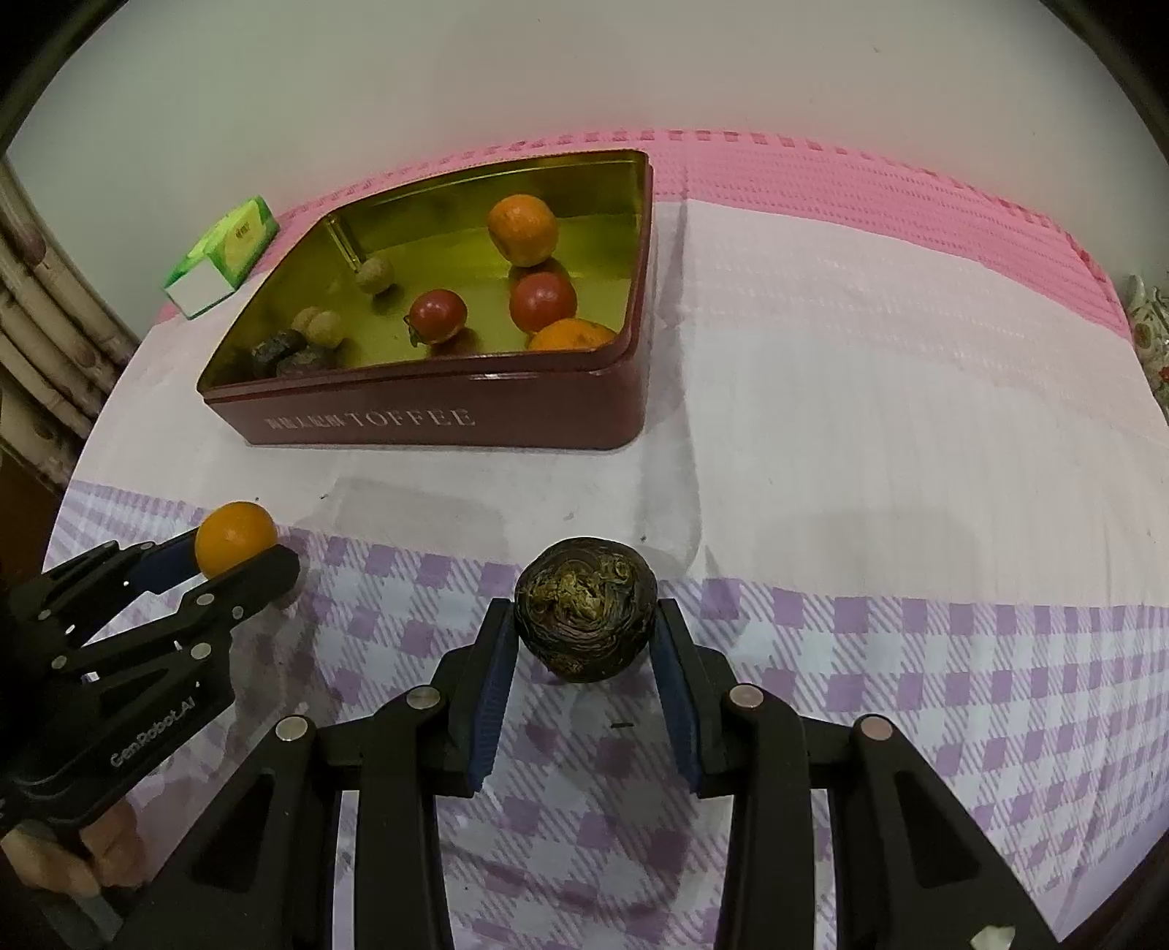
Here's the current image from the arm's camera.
How far is the dark wrinkled round fruit from where the picture was taken (inches)? No need to be exact.
4 in.

Length of the straight line joining the dark wrinkled round fruit at (584, 620) and the tin at (454, 421) (inches)? No need to be exact.
4 in.

Find the distance between the tin and the camera. Use inches. No need to be exact.
7 in.

Across, is the dark wrinkled round fruit bigger than 3 in?
No.

